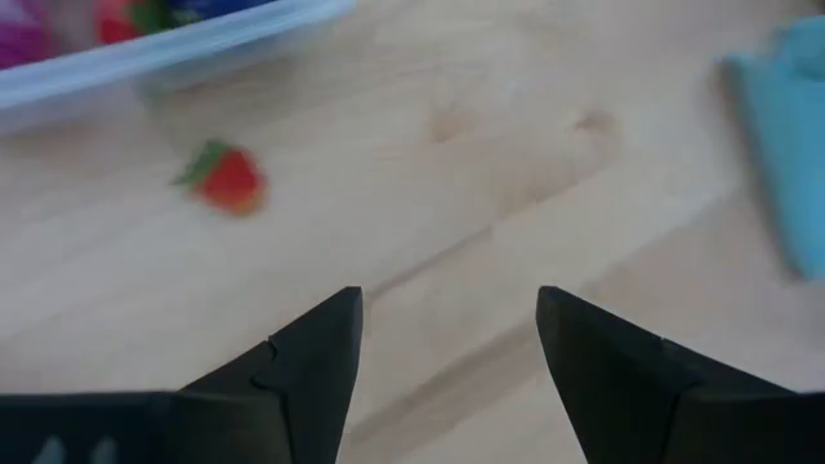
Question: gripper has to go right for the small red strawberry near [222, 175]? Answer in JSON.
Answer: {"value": false}

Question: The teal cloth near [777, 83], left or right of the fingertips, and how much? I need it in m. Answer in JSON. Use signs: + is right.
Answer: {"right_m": 0.205}

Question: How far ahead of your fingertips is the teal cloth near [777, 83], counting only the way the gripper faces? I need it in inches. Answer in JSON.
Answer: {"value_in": 6.6}

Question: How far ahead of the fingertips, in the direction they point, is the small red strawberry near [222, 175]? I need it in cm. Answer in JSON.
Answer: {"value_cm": 7.5}

